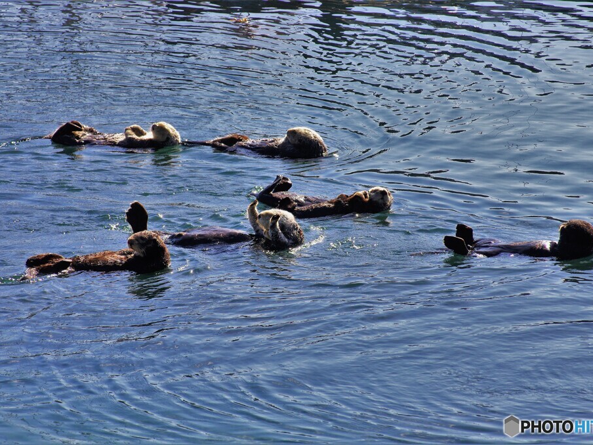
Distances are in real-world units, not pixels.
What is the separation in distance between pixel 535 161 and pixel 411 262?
7150 millimetres

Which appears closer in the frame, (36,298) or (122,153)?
(36,298)

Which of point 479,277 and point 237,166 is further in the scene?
point 237,166

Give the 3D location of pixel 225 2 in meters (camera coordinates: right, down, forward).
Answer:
(-1.97, -6.09, 41.39)

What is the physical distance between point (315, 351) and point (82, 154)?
35.0ft

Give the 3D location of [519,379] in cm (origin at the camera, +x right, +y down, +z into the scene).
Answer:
(162, 114, 1084)

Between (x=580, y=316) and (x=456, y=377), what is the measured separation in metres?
2.52

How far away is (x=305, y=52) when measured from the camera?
32.3 m

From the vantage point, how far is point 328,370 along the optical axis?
434 inches

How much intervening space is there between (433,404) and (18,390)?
9.25ft

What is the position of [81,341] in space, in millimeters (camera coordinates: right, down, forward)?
(-1665, 923, 11579)

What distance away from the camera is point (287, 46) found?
33.0 m

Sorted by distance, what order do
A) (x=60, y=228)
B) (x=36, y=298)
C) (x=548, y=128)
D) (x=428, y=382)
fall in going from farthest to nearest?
1. (x=548, y=128)
2. (x=60, y=228)
3. (x=36, y=298)
4. (x=428, y=382)

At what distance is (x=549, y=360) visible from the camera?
37.5 ft

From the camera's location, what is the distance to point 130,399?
1008 cm

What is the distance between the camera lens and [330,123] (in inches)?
995

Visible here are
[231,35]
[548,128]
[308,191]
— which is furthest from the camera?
[231,35]

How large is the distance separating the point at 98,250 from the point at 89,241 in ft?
1.47

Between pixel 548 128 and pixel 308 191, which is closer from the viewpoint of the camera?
pixel 308 191

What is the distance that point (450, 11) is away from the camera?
38.4 meters

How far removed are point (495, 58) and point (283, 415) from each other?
71.3ft

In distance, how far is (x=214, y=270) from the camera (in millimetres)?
14587

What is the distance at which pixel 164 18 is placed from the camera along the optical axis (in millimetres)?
38033
